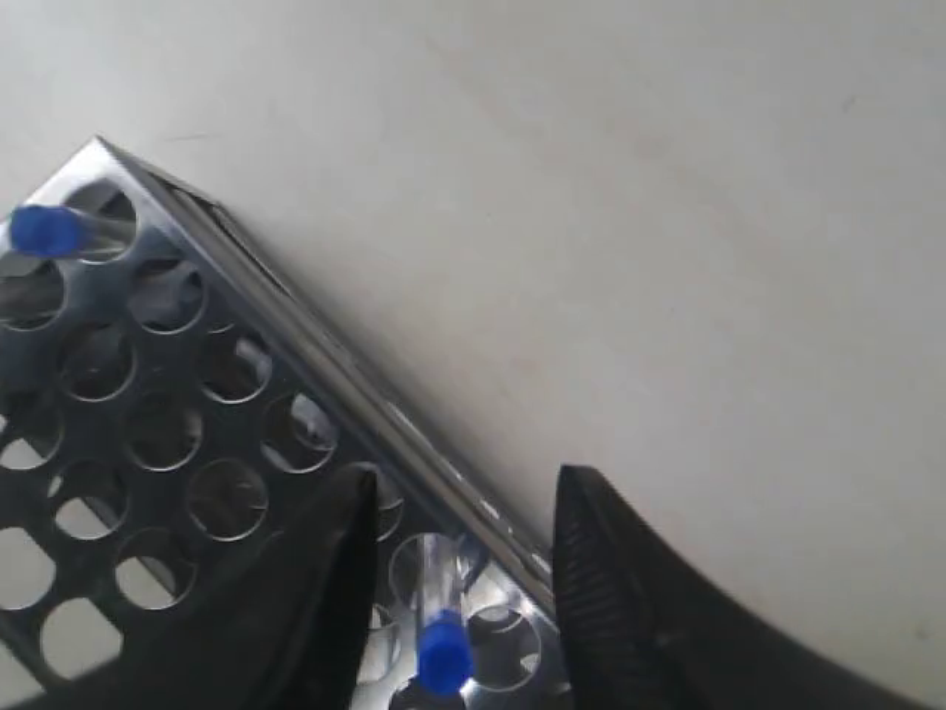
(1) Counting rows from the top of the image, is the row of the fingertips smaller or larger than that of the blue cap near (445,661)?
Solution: The row number is smaller for the fingertips.
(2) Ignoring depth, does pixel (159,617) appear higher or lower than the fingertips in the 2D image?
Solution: In the 2D image, pixel (159,617) appears lower than the fingertips.
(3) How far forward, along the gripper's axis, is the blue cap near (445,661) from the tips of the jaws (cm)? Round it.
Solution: 2 centimeters or so.
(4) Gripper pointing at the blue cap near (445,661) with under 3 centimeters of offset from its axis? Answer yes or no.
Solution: no
